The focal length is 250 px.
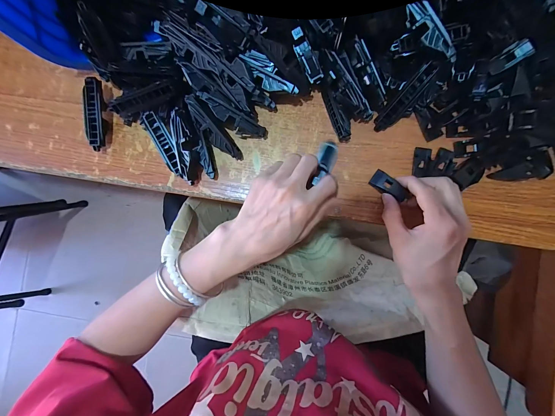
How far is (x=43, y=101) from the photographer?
0.31 metres

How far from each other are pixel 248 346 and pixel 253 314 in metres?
0.08

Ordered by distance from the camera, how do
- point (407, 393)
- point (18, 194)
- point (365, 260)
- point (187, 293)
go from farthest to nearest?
point (18, 194) > point (365, 260) > point (407, 393) > point (187, 293)

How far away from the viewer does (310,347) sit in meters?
0.28

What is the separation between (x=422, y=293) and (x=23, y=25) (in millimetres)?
460

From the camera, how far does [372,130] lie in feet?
0.96

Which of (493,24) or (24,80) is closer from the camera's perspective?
(493,24)

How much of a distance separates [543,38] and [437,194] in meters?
0.20

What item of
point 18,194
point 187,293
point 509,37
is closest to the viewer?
point 187,293

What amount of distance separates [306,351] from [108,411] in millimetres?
184

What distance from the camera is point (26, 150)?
30.5 centimetres

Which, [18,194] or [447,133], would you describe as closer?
[447,133]

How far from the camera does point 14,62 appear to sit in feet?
1.02

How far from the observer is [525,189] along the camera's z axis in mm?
281

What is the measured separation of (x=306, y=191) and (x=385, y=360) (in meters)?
0.28

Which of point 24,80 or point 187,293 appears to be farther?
point 24,80

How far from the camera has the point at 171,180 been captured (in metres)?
0.30

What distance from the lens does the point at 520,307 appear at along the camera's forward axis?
1.101 feet

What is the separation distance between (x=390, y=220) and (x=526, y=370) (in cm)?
27.4

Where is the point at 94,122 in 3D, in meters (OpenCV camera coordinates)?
(-0.209, -0.098, 0.284)

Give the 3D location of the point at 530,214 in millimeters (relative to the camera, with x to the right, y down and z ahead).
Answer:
(283, 7, 277)

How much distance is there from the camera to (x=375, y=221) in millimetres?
285

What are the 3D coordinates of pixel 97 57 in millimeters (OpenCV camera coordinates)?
(-193, -162, 266)
